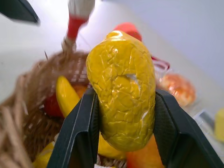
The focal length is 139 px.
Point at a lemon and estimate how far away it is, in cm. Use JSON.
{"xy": [120, 92], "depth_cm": 7.1}
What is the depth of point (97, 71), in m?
0.08
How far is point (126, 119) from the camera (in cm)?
7.2
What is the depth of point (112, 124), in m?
0.07
